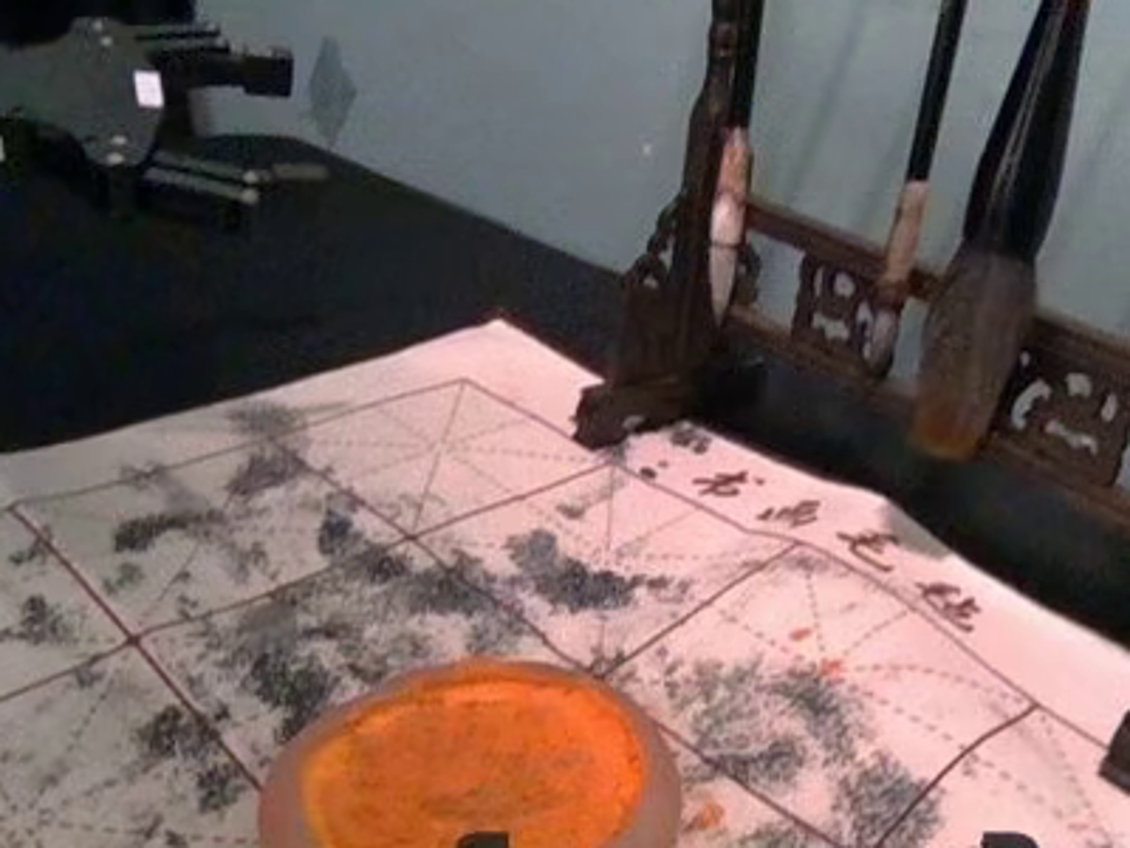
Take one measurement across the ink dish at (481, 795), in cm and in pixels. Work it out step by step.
Real size ≈ 10.3 cm
Opposite edges: (262, 795), (679, 821)
Size in the image = sqrt((679 - 262)^2 + (821 - 795)^2) = 418 px
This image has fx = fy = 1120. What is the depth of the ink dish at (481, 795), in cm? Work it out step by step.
Distance from the camera = focal length * real size / size in the image = 1120 * 10.3 / 418 = 27.6 cm
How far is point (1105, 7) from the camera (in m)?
0.432
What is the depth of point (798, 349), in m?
0.433
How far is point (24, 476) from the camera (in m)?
0.407
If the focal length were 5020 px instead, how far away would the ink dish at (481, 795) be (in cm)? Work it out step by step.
Distance from the camera = focal length * real size / size in the image = 5020 * 10.3 / 418 = 123.7 cm
